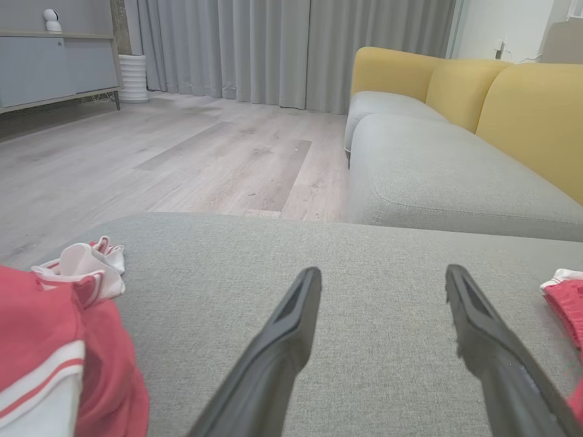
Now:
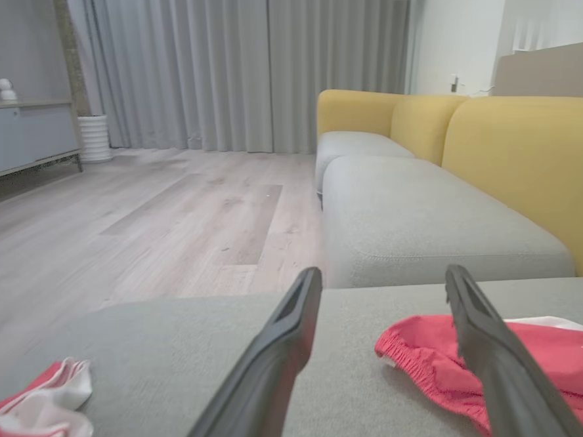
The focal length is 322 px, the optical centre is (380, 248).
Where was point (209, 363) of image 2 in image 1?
[234, 261]
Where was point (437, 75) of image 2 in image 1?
[483, 40]
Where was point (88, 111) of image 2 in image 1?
[129, 49]
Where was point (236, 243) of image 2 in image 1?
[262, 190]
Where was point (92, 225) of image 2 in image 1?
[127, 159]
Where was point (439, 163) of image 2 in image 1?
[473, 130]
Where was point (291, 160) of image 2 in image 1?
[323, 118]
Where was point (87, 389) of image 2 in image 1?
[120, 267]
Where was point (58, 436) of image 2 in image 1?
[95, 276]
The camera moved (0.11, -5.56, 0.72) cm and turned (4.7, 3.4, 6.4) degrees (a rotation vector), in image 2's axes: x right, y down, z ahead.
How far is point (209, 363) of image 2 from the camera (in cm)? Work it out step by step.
Match in image 1: (234, 261)
Lens distortion: small
With the camera's turn undone = (234, 261) rotated by (-4.7, -3.4, -6.4) degrees = (213, 306)
Shift in y = 306 − 363 = -57 px
Pixels from centre = 306 − 248 = 58 px
Depth = (focal length × move down − pixels from centre × move ahead) ÷ shift = (322 × (-5.56) − 58 × 0.72) ÷ (-57) = (-1790.32 − 41.76) ÷ (-57) = -1832.08 ÷ (-57) = 32.1 cm
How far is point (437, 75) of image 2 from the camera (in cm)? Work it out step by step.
Match in image 1: (483, 40)
Lens distortion: small
With the camera's turn undone = (483, 40) rotated by (-4.7, -3.4, -6.4) degrees = (437, 70)
Shift in y = 70 − 75 = -5 px, too small to triangulate
Depth ≈ 257.5 cm
